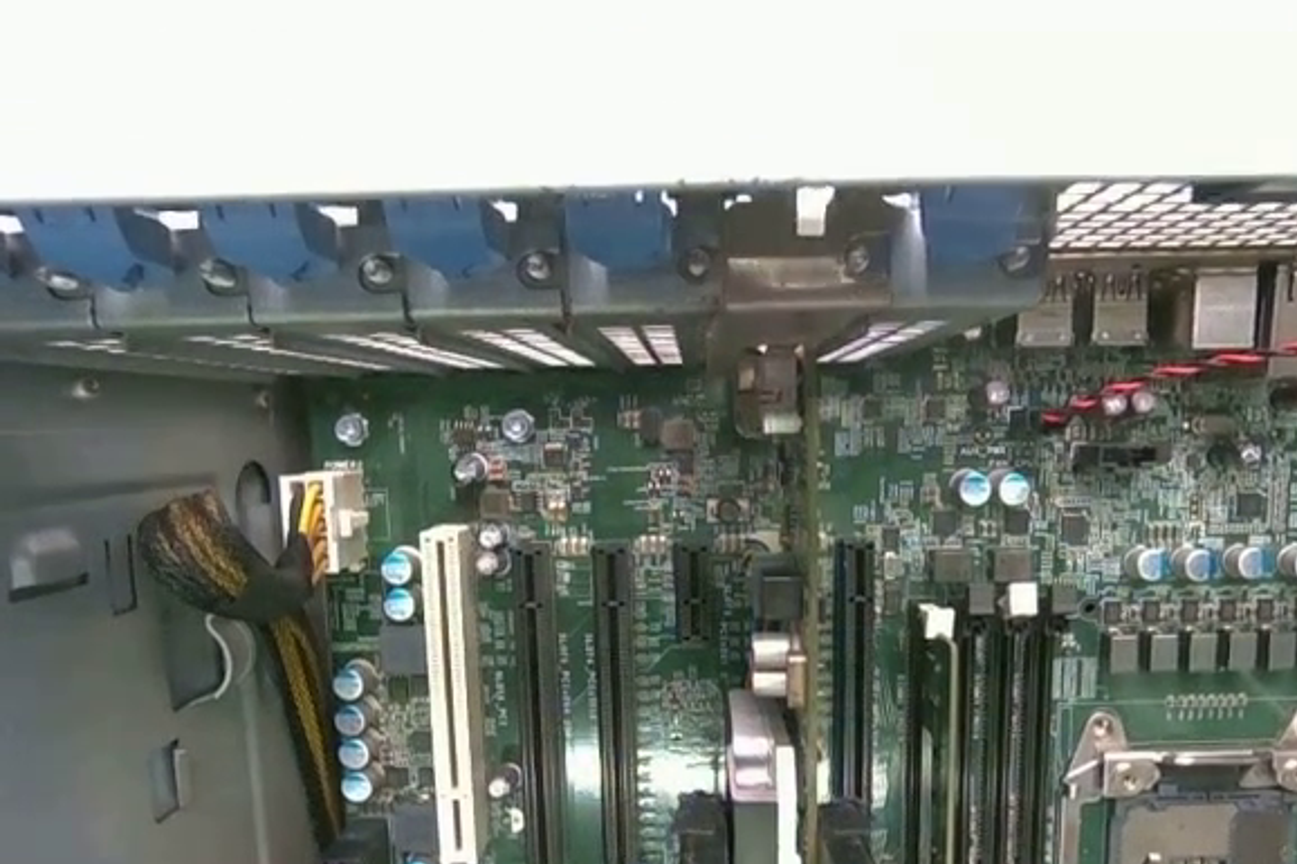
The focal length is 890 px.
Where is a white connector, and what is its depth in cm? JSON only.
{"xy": [445, 546], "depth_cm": 21.5}
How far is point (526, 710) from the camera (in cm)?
23.2
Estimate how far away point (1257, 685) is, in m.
0.235
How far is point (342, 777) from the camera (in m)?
0.231
